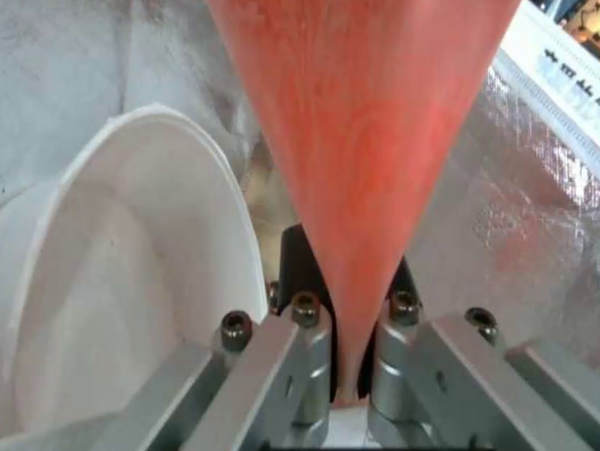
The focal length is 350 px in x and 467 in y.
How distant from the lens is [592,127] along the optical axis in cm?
18.6

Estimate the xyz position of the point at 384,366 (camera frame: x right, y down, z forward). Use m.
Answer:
(0.023, 0.029, 0.096)

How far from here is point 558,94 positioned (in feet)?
0.64

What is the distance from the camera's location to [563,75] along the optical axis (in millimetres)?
194

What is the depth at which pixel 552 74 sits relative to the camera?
0.20m

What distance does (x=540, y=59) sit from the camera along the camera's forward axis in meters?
0.20

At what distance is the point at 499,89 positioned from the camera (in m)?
0.21

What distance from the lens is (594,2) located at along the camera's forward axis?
1016mm

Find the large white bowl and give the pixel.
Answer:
(121, 271)

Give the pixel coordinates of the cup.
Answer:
(365, 141)

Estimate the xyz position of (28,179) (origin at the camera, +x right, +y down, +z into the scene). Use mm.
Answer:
(-155, -20, 196)

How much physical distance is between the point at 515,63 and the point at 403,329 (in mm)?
179

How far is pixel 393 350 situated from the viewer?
93 mm
